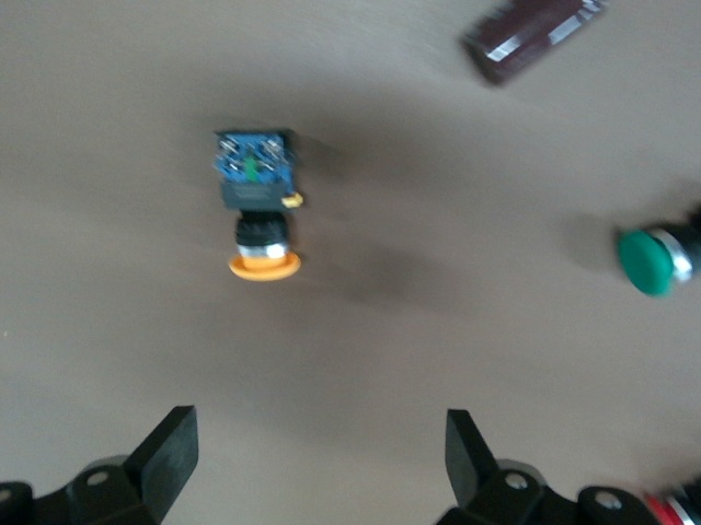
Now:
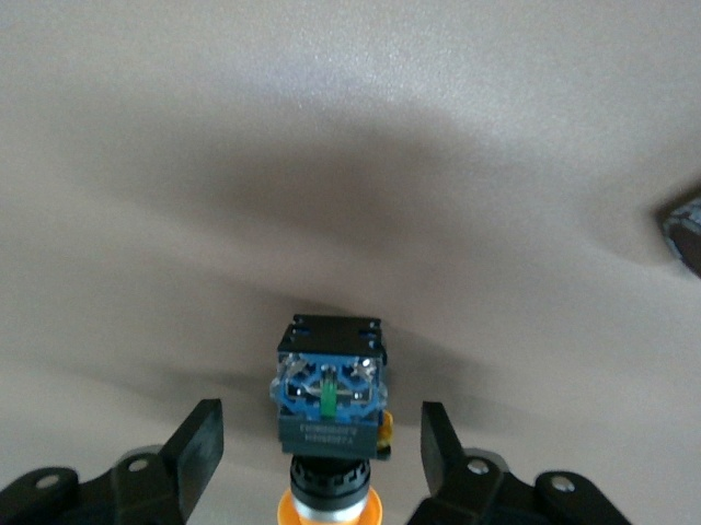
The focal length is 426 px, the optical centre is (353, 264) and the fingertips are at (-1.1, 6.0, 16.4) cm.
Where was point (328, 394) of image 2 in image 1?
[250, 166]
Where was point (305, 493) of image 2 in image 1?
[243, 239]
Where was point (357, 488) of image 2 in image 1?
[277, 234]
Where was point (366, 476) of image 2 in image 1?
[284, 227]
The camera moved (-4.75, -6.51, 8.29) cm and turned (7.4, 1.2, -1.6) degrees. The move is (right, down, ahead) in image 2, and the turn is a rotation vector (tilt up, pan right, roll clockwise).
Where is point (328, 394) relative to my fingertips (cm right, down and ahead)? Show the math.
In image 1: (250, 166)
Lens distortion: small
Corrected for the turn = (250, 166) rotated by (-7.4, -1.2, 1.6) degrees = (245, 219)
Shift in y = 219 - 394 = -175 px
Pixels from centre = 219 - 264 = -45 px
Depth = (focal length × move down - pixels from centre × move ahead) / shift = (426 × (-6.51) - (-45) × 8.29) / (-175) = (-2773.26 - (-373.05)) / (-175) = -2400.21 / (-175) = 13.7 cm
Right of the camera = (x - centre x) × depth / focal length = (328 - 353) × 13.7 / 426 = -0.8 cm
Down from the camera = (y - centre y) × depth / focal length = (394 - 264) × 13.7 / 426 = 4.2 cm
Offset = (right, down, depth) - fingertips = (-0.8, 4.2, 13.7) - (-1.1, 6.0, 16.4) = (0.3, -1.8, -2.7) cm
Between the fingers? no
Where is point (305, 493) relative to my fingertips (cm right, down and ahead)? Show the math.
In image 1: (243, 239)
Lens distortion: small
Corrected for the turn = (243, 239) rotated by (-7.4, -1.2, 1.6) degrees = (233, 291)
Shift in y = 291 - 493 = -202 px
Pixels from centre = 291 - 264 = 27 px
Depth = (focal length × move down - pixels from centre × move ahead) / shift = (426 × (-6.51) - 27 × 8.29) / (-202) = (-2773.26 - 223.83) / (-202) = -2997.09 / (-202) = 14.8 cm
Right of the camera = (x - centre x) × depth / focal length = (305 - 353) × 14.8 / 426 = -1.7 cm
Down from the camera = (y - centre y) × depth / focal length = (493 - 264) × 14.8 / 426 = 8.0 cm
Offset = (right, down, depth) - fingertips = (-1.7, 8.0, 14.8) - (-1.1, 6.0, 16.4) = (-0.6, 2.0, -1.6) cm
Between the fingers? no
